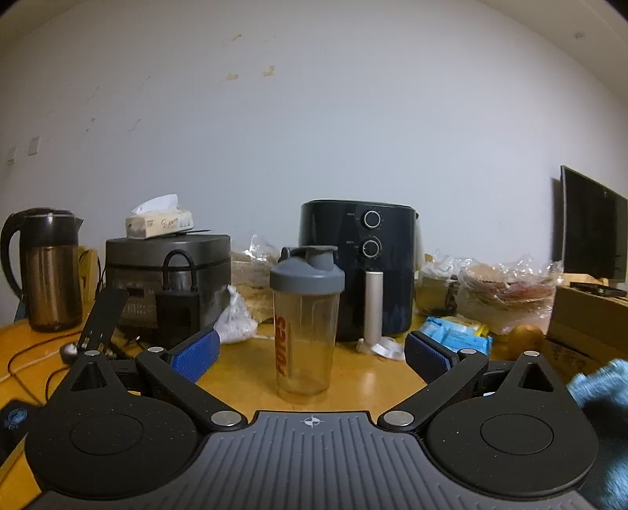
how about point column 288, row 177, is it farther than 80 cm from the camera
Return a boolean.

true

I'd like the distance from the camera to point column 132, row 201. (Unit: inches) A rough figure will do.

Along the camera's viewing axis, point column 132, row 201 is 37 in out.

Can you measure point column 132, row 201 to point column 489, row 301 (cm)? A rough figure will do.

distance from point column 132, row 201 to point column 489, row 301 is roughly 118 cm

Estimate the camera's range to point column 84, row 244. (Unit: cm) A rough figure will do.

The camera is separated from point column 84, row 244 by 94 cm.

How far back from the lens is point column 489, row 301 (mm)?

Point column 489, row 301 is at a depth of 535 mm.

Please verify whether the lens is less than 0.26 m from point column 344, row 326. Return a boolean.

false

